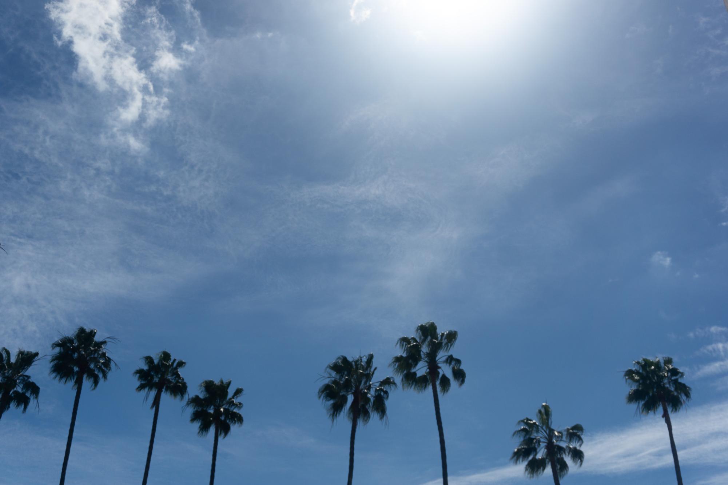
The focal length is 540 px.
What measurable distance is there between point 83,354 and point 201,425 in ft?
37.7

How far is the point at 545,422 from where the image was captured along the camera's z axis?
43.3 meters

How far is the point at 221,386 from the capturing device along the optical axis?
46.7 m

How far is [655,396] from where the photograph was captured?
43.7 meters

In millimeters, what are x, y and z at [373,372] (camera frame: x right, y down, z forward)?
(772, 10191, 42250)

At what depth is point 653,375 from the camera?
44250 millimetres

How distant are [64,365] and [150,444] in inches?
382

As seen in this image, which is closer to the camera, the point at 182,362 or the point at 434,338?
the point at 434,338

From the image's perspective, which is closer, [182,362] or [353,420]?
[353,420]

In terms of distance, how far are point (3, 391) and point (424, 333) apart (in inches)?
1368

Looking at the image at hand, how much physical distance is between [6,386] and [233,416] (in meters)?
18.6

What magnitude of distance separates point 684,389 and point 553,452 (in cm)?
1187

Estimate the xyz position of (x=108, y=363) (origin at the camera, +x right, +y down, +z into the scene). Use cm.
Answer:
(-2183, 1034, 4597)

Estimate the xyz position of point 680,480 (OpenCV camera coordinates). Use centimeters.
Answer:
(2421, 1821, 4112)

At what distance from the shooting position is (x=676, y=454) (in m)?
42.3

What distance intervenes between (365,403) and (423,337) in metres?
6.73

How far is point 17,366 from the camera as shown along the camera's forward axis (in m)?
45.2

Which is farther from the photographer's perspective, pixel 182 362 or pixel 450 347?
pixel 182 362

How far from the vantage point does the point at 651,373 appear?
44.3m

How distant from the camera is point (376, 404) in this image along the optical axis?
134 feet

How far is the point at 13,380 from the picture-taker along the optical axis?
4459 cm
